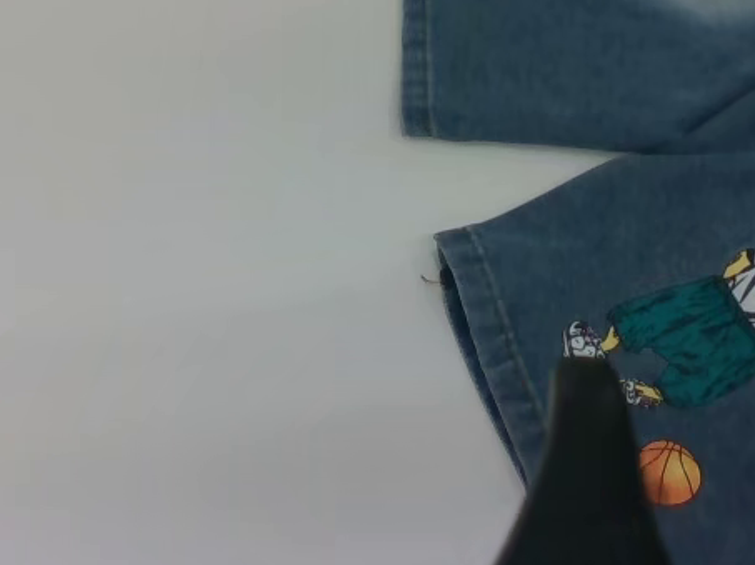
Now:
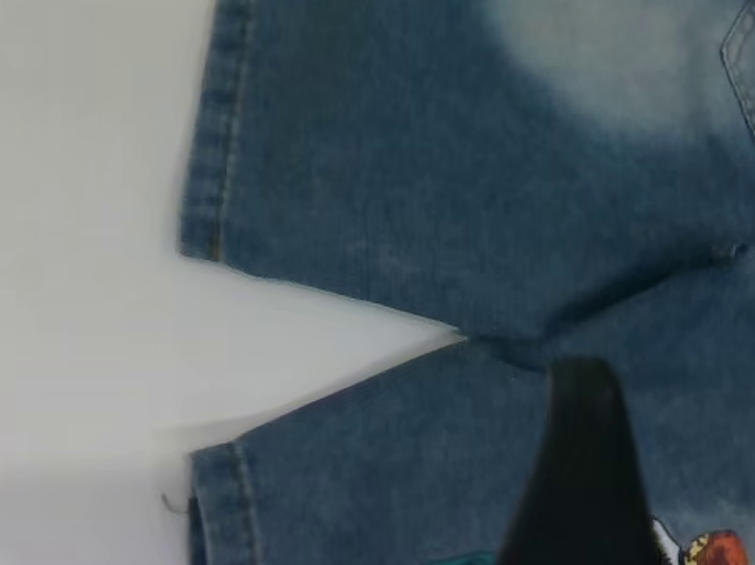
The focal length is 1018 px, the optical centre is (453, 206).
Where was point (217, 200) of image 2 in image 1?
[424, 96]
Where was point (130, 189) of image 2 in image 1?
[365, 101]
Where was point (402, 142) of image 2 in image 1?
[547, 43]
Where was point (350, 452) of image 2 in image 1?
[552, 229]
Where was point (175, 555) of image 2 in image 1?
[437, 306]
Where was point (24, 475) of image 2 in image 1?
[324, 267]
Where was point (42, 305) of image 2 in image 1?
[319, 171]
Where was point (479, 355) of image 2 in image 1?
[636, 156]
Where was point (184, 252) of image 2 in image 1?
[407, 133]
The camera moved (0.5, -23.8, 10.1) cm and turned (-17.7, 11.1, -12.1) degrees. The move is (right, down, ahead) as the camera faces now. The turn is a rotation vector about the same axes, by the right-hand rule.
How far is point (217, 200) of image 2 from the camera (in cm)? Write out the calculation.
Same point in image 1: (424, 96)
Lens distortion: small
With the camera's turn undone = (424, 96) rotated by (17.7, -11.1, 12.1) degrees = (274, -276)
Parallax in y = -276 − 200 = -476 px
Pixels from centre = -276 − 206 = -482 px
Depth = (focal length × move down − pixels from centre × move ahead) / parallax = (1018 × (-23.8) − (-482) × 10.1) / (-476) = (-24228.4 − (-4868.2)) / (-476) = -19360.2 / (-476) = 40.7 cm
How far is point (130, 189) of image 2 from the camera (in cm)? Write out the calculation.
Same point in image 1: (365, 101)
Lens distortion: small
With the camera's turn undone = (365, 101) rotated by (17.7, -11.1, 12.1) degrees = (207, -289)
Parallax in y = -289 − 189 = -478 px
Pixels from centre = -289 − 206 = -495 px
Depth = (focal length × move down − pixels from centre × move ahead) / parallax = (1018 × (-23.8) − (-495) × 10.1) / (-478) = (-24228.4 − (-4999.5)) / (-478) = -19228.9 / (-478) = 40.2 cm
